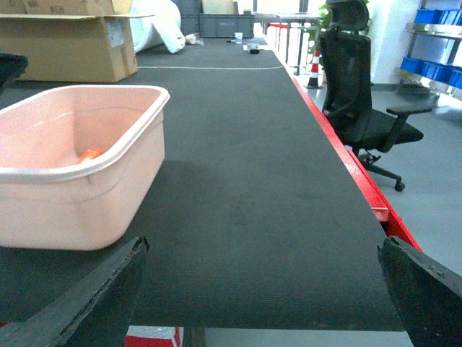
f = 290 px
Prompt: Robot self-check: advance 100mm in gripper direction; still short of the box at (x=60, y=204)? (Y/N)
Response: Y

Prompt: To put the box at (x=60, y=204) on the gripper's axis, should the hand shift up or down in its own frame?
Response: down

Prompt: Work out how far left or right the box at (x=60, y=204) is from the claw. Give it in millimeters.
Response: left: 204mm

